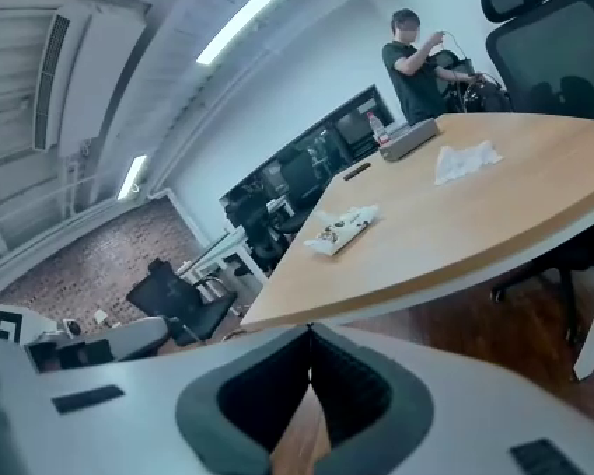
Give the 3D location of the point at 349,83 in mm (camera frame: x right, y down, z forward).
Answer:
(730, -2183, 2515)

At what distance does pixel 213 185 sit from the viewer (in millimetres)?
4163

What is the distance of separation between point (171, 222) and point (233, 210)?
358.8 centimetres

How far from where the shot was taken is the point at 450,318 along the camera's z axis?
33.12 inches

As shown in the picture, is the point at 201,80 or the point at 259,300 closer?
the point at 259,300

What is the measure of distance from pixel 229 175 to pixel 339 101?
2.422 meters

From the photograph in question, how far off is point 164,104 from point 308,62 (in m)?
2.281

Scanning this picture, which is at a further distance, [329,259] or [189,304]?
[189,304]

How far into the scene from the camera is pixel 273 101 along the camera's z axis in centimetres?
299.3

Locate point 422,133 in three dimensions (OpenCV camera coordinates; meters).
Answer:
(0.499, -0.411, 0.707)

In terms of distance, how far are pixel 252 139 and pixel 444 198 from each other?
364.5 centimetres

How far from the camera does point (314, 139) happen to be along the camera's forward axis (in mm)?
3297

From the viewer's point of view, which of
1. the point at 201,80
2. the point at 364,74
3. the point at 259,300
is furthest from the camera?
the point at 201,80

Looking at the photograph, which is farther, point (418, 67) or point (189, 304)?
point (189, 304)

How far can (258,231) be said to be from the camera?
1.983 m

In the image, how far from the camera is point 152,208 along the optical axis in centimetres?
433.5

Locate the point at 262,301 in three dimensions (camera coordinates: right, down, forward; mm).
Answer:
(-76, 143, 460)

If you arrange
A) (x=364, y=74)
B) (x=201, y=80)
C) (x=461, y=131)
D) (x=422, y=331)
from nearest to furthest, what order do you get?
(x=461, y=131) → (x=422, y=331) → (x=364, y=74) → (x=201, y=80)

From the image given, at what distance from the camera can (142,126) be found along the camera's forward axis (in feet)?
8.813

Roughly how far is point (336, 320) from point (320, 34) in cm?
358.3

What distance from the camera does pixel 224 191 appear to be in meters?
4.139

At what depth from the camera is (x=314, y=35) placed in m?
2.285

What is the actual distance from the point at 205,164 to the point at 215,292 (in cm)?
284.3
